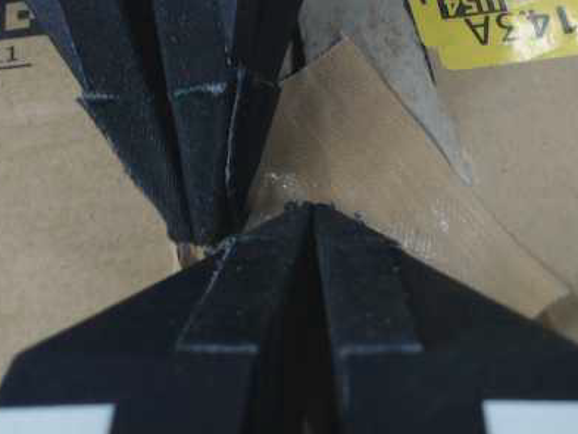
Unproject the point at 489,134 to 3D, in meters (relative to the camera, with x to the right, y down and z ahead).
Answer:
(0.038, -0.015, 0.178)

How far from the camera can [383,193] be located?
17.1cm

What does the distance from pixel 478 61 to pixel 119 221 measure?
0.249 feet

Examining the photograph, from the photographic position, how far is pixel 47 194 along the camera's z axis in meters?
0.180

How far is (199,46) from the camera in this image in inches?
5.24

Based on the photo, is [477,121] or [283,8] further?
[477,121]

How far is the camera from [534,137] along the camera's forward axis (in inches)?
6.95

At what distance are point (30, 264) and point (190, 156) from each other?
0.048 metres

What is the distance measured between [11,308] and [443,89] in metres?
0.089

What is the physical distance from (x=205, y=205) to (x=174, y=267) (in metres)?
0.029

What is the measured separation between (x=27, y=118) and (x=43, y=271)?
0.035 m

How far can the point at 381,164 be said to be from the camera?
174 mm

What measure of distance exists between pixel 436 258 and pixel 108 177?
63 millimetres

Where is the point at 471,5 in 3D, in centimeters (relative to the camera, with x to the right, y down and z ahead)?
(3.7, -4.4, 19.4)

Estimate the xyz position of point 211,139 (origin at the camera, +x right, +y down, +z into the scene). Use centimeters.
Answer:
(-1.1, -1.1, 13.8)

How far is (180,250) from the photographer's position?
6.56 inches

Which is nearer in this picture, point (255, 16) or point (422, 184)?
point (255, 16)

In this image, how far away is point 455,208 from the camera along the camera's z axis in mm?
168

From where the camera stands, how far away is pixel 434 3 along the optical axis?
19.5cm

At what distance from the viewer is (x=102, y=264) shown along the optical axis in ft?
0.561

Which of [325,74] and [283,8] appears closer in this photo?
[283,8]
